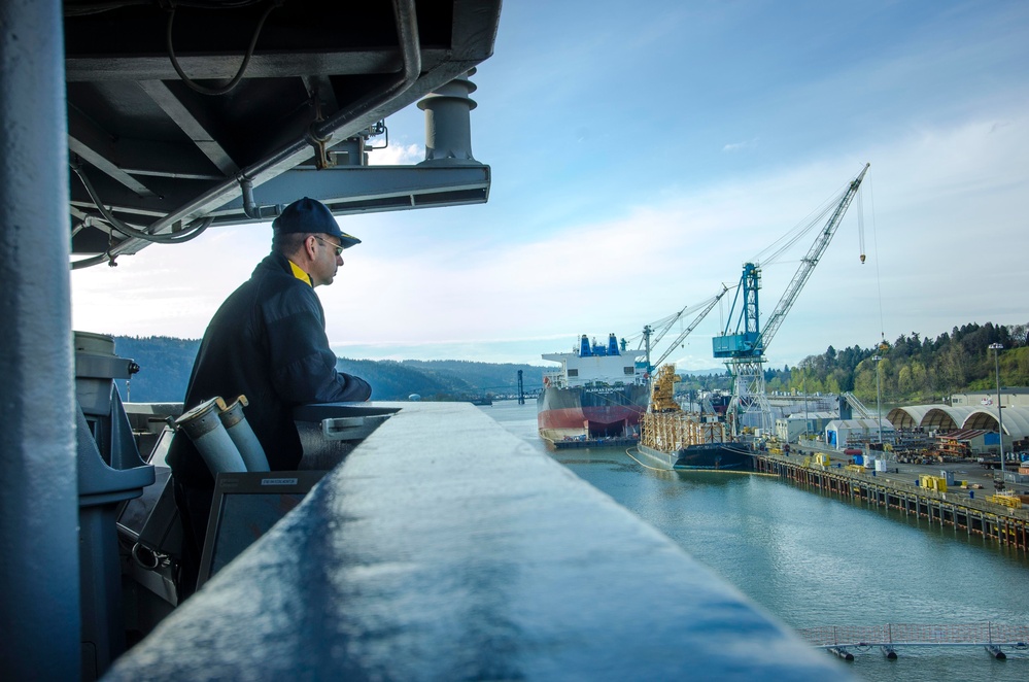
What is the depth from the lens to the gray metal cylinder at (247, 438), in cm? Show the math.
Edges: (239, 396), (265, 472)
True span parallel to the image plane ≈ 25.3 cm
Apparent span = sqrt((265 - 239)^2 + (472 - 396)^2) = 80 px
Focal length ≈ 720 px
Distance from the camera = focal length * true span / apparent span = 720 * 25.3 / 80 = 227.7 cm
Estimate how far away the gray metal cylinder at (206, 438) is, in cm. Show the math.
Edges: (210, 399), (238, 472)
True span parallel to the image plane ≈ 22.4 cm
Apparent span = sqrt((238 - 210)^2 + (472 - 399)^2) = 78 px
Distance from the camera = focal length * true span / apparent span = 720 * 22.4 / 78 = 206.8 cm
